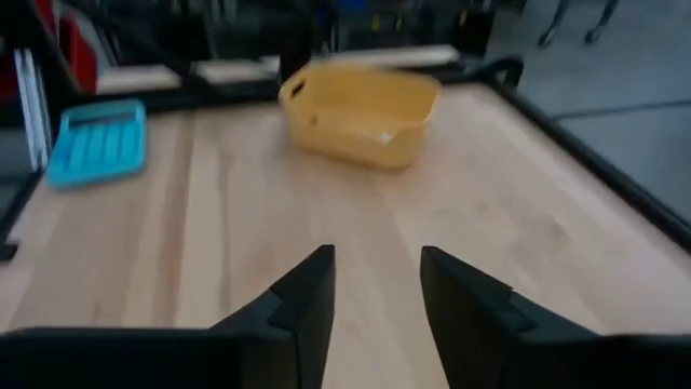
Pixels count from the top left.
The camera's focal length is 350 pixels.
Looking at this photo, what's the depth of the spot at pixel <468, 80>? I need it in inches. 26.1 in
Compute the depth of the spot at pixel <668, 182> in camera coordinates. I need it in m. 1.807 m
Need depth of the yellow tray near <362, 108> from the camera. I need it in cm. 54.3 cm
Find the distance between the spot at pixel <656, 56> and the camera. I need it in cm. 304.4 cm
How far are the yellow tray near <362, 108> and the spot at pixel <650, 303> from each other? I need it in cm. 41.8 cm
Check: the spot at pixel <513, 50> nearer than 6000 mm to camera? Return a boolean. true
